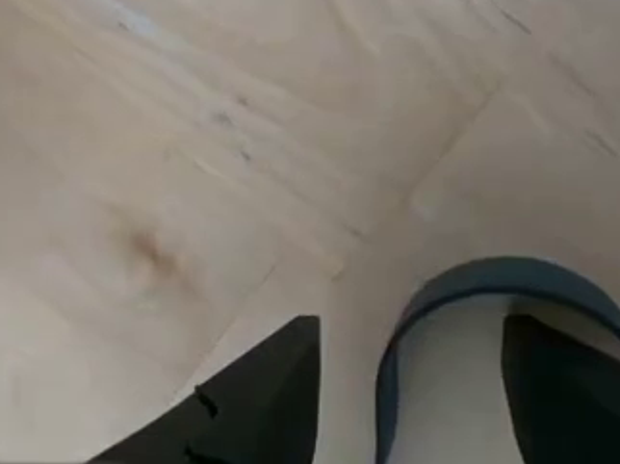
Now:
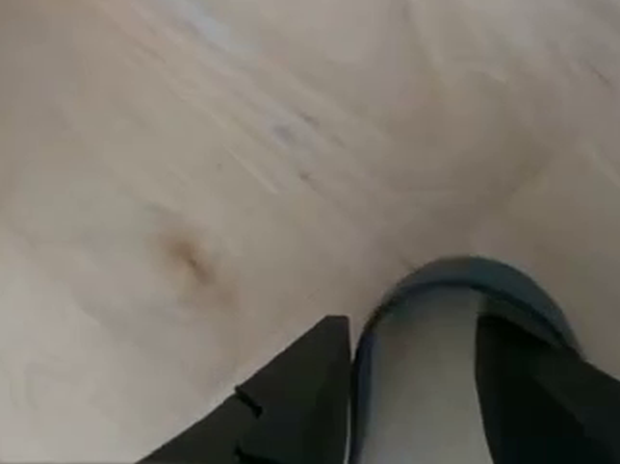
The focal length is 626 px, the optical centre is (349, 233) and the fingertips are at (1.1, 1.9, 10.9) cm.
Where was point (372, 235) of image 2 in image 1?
[317, 207]
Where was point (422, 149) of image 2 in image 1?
[355, 117]
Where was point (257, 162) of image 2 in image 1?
[200, 150]
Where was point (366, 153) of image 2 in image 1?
[302, 128]
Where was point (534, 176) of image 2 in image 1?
[465, 128]
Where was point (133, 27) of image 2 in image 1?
[67, 33]
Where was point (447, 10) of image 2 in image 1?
out of view
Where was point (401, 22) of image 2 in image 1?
out of view
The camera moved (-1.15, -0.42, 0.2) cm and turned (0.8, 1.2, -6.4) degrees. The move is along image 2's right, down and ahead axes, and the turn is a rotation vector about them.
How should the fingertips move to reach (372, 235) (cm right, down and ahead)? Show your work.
In image 1: (317, 207)
Lens distortion: small
With the camera's turn undone = (317, 207) rotated by (-0.8, -1.2, 6.4) degrees = (307, 212)
Disparity in x = 307 − 372 = -65 px
Pixels from centre = 307 − 349 = -42 px
Depth = (focal length × move right − pixels from centre × move ahead) ÷ disparity = (626 × (-1.15) − (-42) × 0.2) ÷ (-65) = (-719.9 − (-8.4)) ÷ (-65) = -711.5 ÷ (-65) = 10.9 cm
Right of the camera = (x − centre x) × depth ÷ focal length = (372 − 349) × 10.9 ÷ 626 = 0.4 cm
Down from the camera = (y − centre y) × depth ÷ focal length = (235 − 233) × 10.9 ÷ 626 = 0.0 cm
From the fingertips = (right, down, depth) − fingertips = (0.4, 0.0, 10.9) − (1.1, 1.9, 10.9) = (-0.7, -1.9, 0.0) cm
Is that point where the fingertips would close? maybe
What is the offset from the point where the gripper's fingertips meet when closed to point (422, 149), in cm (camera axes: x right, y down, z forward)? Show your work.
In image 1: (355, 117)
Lens distortion: small
With the camera's turn undone = (355, 117) rotated by (-0.8, -1.2, 6.4) degrees = (354, 127)
Disparity in x = 354 − 422 = -68 px
Pixels from centre = 354 − 349 = 5 px
Depth = (focal length × move right − pixels from centre × move ahead) ÷ disparity = (626 × (-1.15) − 5 × 0.2) ÷ (-68) = (-719.9 − 1) ÷ (-68) = -720.9 ÷ (-68) = 10.6 cm
Right of the camera = (x − centre x) × depth ÷ focal length = (422 − 349) × 10.6 ÷ 626 = 1.2 cm
Down from the camera = (y − centre y) × depth ÷ focal length = (149 − 233) × 10.6 ÷ 626 = -1.4 cm
From the fingertips = (right, down, depth) − fingertips = (1.2, -1.4, 10.6) − (1.1, 1.9, 10.9) = (0.1, -3.3, -0.3) cm
Is that point where the fingertips would close? no
